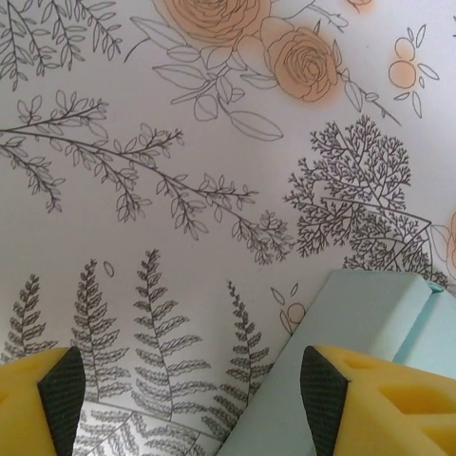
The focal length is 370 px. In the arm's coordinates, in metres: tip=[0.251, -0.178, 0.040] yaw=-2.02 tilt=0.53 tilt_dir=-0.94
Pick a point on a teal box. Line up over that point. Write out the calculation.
Teal box: pixel (396, 317)
Spot straight below the gripper: (168, 333)
Error right in the image ≈ 0.057 m
Error up in the image ≈ 0.009 m
Image right, in the arm's axes = (cos(yaw), sin(yaw)) = (cos(-2.02), sin(-2.02)) = (-0.434, -0.901)
Image up, in the arm's axes = (-sin(yaw), cos(yaw)) = (0.901, -0.434)
Move = error right · image right + error up · image up = 0.057 · (-0.434, -0.901) + 0.009 · (0.901, -0.434) = (-0.017, -0.055) m
Goal = tip + move = (0.251, -0.178) + (-0.017, -0.055) = (0.234, -0.233) m
Length of the move = √((-0.017)² + (-0.055)²) = 0.058 m
Already lined up (within 0.02 m)? 0.058 ≥ 0.02, so no
